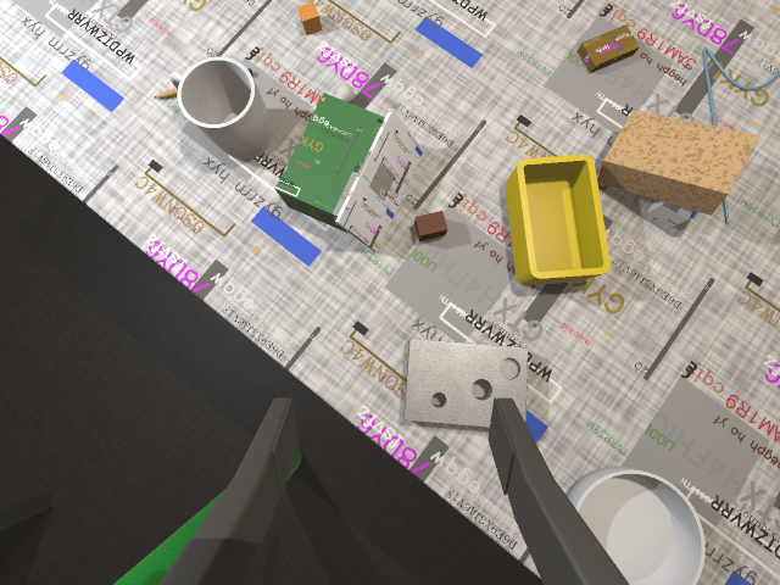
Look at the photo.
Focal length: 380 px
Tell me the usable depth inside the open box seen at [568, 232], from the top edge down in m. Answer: around 0.04 meters
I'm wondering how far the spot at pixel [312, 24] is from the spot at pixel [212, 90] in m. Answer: around 0.16 meters
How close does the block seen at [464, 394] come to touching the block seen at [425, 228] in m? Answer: around 0.12 meters
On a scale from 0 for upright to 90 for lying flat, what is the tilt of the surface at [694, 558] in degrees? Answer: around 5 deg
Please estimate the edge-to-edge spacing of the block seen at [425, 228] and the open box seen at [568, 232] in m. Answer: around 0.08 meters
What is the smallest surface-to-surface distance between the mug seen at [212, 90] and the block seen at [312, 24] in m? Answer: around 0.12 meters
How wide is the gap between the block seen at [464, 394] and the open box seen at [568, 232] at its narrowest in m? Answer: around 0.07 meters
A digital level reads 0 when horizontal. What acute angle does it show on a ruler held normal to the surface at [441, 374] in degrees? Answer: around 90 deg
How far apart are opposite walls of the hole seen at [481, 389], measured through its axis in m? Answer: around 0.02 meters
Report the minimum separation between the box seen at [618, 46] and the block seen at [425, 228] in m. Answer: around 0.28 meters
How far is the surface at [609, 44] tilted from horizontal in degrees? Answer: around 0 deg
